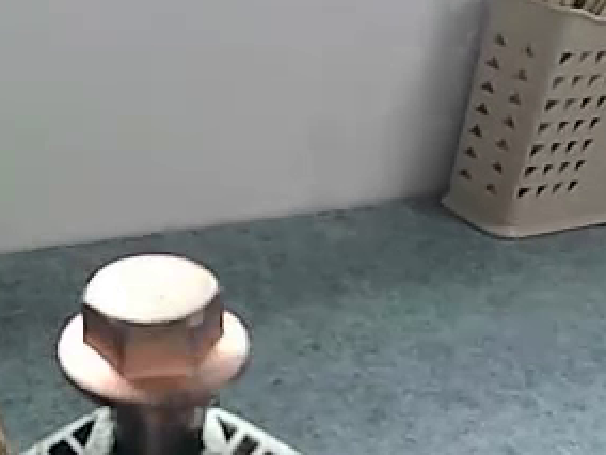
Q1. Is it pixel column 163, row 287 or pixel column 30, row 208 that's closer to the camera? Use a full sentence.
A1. Weighing pixel column 163, row 287 against pixel column 30, row 208 for camera distance, the nearer is pixel column 163, row 287.

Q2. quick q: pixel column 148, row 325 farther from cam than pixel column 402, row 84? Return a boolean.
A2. False

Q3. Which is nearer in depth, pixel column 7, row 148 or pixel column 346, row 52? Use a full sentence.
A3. Depth-wise, of pixel column 7, row 148 and pixel column 346, row 52, the nearer is pixel column 7, row 148.

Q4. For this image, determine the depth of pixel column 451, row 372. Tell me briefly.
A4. The scene depth at pixel column 451, row 372 is 51.8 cm.

